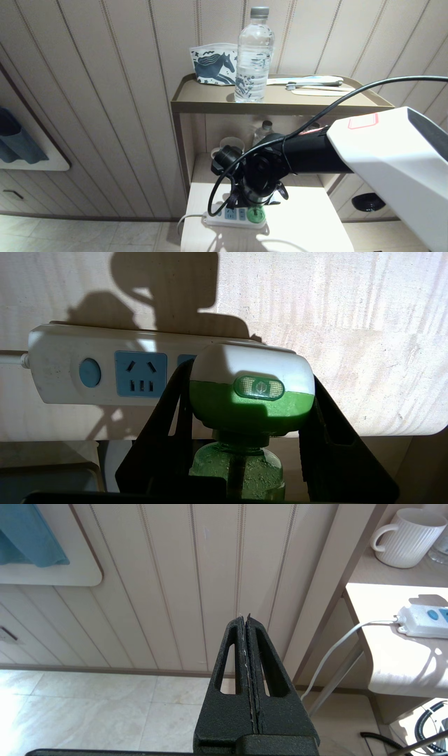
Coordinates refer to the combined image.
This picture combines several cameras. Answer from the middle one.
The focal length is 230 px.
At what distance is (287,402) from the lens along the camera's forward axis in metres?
0.085

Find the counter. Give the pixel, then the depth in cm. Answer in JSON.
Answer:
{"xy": [367, 339], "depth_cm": 20.9}

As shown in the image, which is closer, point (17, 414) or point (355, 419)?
point (17, 414)

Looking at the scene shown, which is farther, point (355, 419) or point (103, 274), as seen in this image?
point (355, 419)

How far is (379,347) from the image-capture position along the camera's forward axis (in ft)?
0.701

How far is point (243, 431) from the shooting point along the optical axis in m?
0.087

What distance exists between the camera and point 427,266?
19.0 cm

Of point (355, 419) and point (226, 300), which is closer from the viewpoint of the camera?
point (226, 300)

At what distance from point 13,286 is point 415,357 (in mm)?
344

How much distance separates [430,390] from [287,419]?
24.9 centimetres

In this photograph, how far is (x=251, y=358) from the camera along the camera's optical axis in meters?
0.086

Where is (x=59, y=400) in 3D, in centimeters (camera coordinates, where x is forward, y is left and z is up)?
(16.5, 12.2, -1.6)

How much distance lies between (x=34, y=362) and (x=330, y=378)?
9.53 inches

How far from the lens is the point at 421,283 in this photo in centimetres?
19.6

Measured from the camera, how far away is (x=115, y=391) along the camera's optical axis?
0.168 metres

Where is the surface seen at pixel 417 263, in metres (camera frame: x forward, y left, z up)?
(0.189, -0.162, 0.098)

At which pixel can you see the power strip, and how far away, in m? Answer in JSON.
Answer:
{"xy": [104, 364], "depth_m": 0.160}

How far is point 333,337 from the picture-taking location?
20.5cm

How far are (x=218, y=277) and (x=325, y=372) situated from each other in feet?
0.432
